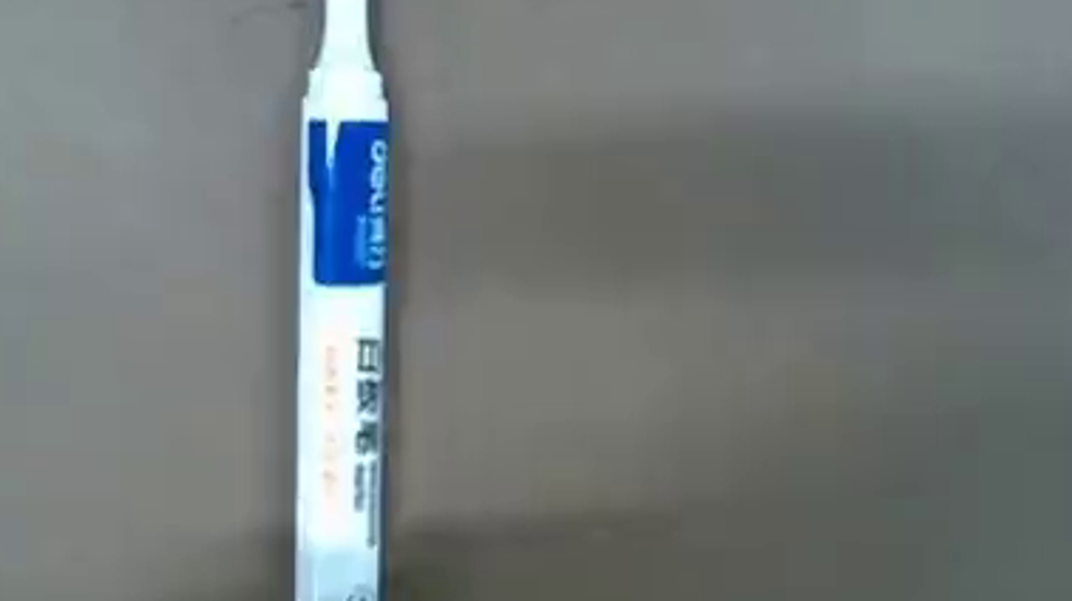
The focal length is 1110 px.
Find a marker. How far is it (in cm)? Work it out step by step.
Pixel: (341, 378)
Edge pixels: (300, 325), (385, 327)
Apparent size = sqrt((385 - 300)^2 + (327 - 325)^2) = 85 px
Real size: about 1.5 cm
Distance = focal length * real size / apparent size = 1110 * 1.5 / 85 = 19.6 cm
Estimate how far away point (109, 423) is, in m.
0.20
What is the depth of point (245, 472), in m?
0.20
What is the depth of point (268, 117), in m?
0.19
